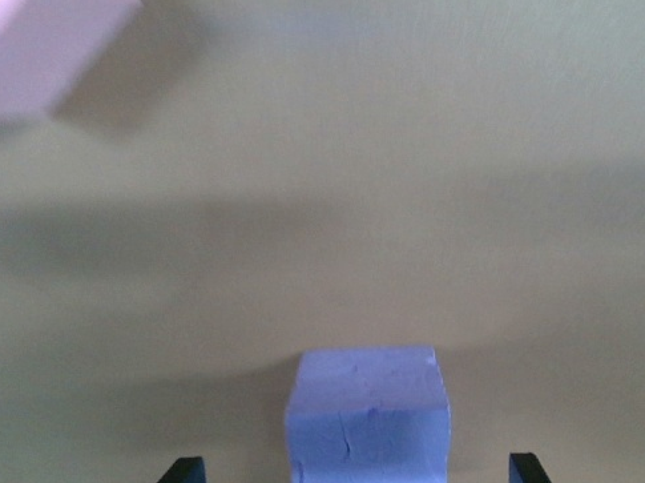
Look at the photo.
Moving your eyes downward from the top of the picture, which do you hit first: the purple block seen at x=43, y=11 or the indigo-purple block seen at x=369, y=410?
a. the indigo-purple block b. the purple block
b
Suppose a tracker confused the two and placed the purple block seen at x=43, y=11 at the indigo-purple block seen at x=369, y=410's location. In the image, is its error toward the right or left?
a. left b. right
b
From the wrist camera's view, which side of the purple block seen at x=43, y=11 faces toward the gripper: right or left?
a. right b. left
a
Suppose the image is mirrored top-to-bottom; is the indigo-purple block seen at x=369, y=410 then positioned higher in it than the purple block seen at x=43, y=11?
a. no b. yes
b
